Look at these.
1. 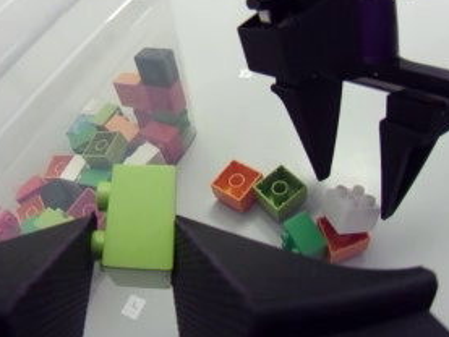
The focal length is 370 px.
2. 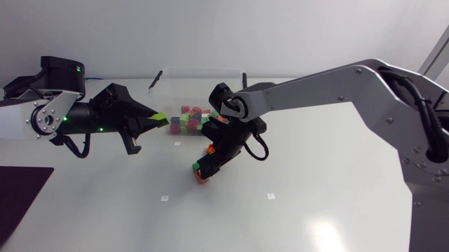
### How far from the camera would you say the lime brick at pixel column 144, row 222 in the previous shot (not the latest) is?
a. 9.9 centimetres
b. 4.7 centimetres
a.

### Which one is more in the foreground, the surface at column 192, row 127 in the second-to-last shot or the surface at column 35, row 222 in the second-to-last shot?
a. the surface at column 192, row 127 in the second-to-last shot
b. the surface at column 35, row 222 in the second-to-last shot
b.

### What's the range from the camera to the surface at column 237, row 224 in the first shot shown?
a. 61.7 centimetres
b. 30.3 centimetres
b.

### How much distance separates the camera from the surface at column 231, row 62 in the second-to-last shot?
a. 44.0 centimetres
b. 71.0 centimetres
a.

